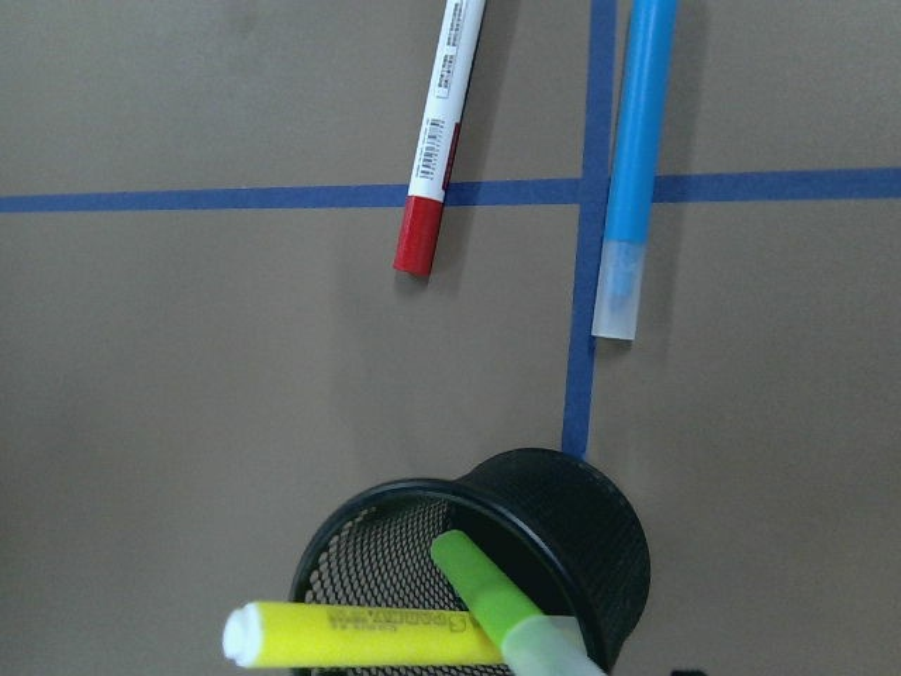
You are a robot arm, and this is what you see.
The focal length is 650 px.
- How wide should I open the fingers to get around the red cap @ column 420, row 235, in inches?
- Roughly 0.6in.
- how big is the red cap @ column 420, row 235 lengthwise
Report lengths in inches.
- Roughly 1.2in.
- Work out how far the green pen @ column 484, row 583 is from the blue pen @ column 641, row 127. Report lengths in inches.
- Roughly 6.4in.
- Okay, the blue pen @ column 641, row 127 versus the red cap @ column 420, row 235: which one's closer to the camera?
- The blue pen.
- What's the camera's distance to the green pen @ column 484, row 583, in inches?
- Roughly 7.4in.
